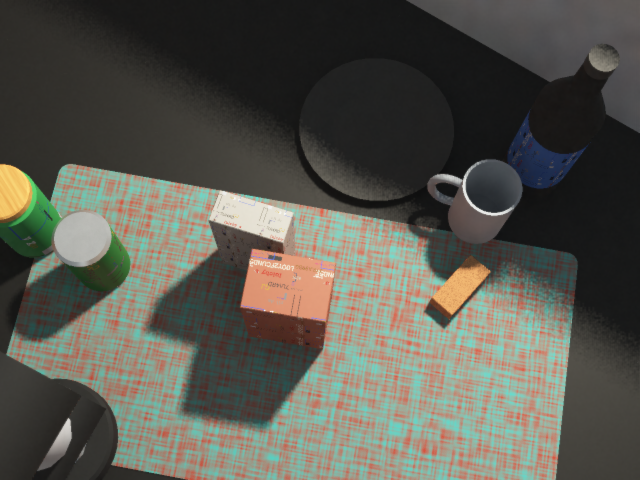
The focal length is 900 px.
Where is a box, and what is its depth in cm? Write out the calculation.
Pixel: (287, 298)
Opposite edges: (243, 291), (329, 306)
Span in pixels = sqrt((329 - 243)**2 + (306 - 291)**2) = 87 px
Actual span ~ 9.1 cm
Distance from the camera = focal length * actual span / span in pixels = 900 * 9.1 / 87 = 94.1 cm
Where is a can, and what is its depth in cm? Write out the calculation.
Pixel: (91, 250)
Opposite edges: (71, 271), (112, 230)
Span in pixels = sqrt((112 - 71)**2 + (271 - 230)**2) = 58 px
Actual span ~ 6.4 cm
Distance from the camera = focal length * actual span / span in pixels = 900 * 6.4 / 58 = 99.3 cm
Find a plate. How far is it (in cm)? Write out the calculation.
Pixel: (376, 129)
Opposite edges: (299, 129), (453, 129)
Span in pixels = 453 - 299 = 154 px
Actual span ~ 19.8 cm
Distance from the camera = focal length * actual span / span in pixels = 900 * 19.8 / 154 = 115.7 cm
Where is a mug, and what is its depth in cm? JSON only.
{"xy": [486, 193], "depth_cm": 113.5}
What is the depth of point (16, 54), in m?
1.198
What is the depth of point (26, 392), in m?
0.637
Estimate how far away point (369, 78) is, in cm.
118.4
